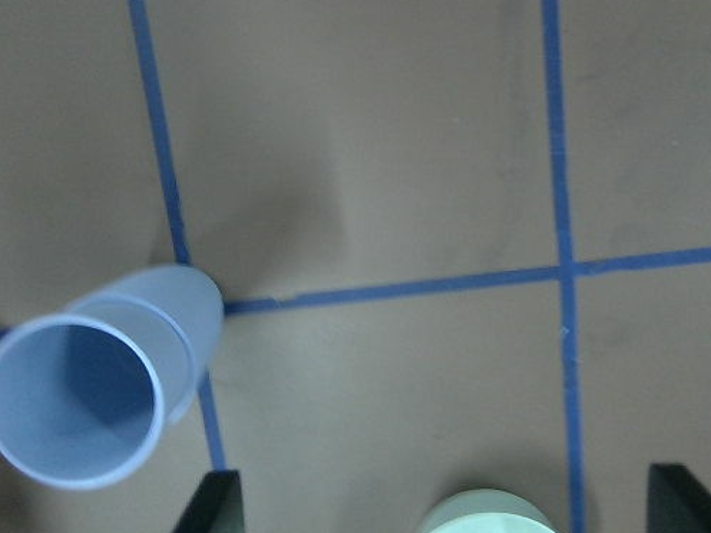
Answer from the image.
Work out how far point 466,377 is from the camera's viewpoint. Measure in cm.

44.5cm

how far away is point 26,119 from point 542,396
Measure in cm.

37.4cm

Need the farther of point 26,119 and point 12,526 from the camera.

point 12,526

